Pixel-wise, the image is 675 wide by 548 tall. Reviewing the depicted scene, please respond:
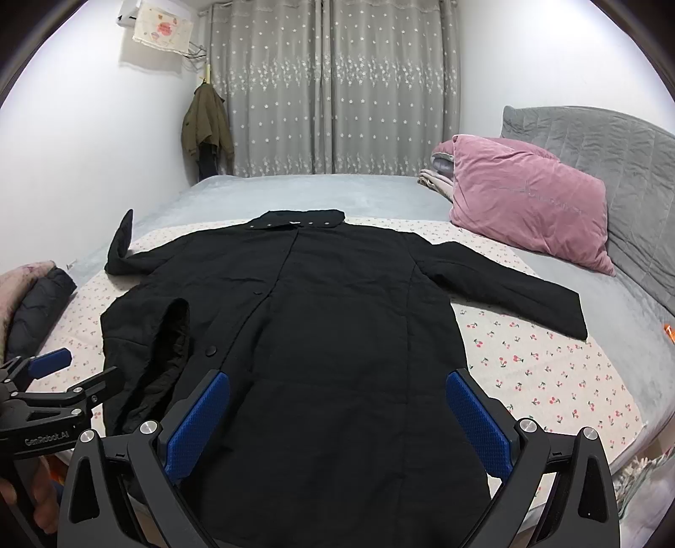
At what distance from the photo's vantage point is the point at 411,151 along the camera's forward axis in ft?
7.239

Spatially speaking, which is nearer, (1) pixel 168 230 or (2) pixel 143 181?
(1) pixel 168 230

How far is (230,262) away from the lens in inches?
19.43

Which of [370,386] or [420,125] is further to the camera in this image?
[420,125]

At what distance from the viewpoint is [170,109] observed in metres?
1.462

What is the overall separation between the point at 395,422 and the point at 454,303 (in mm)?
253

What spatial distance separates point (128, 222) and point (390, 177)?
4.739 ft

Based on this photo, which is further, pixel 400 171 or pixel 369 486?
pixel 400 171

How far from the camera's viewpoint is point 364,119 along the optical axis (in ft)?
6.698

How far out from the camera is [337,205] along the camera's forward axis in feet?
2.897

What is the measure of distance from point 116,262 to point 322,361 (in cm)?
53.3

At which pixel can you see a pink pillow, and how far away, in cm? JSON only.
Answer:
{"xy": [527, 206], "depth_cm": 58.0}

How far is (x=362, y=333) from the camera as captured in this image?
0.326m

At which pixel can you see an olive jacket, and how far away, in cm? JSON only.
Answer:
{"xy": [207, 122], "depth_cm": 169.4}

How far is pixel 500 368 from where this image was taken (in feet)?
0.933

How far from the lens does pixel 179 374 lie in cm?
24.1

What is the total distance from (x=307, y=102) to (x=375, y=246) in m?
2.248

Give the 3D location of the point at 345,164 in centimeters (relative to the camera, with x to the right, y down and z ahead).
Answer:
(7.2, -129.1, 229.5)

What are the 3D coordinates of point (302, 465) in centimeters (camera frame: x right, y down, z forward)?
(-3.0, 14.1, 18.3)
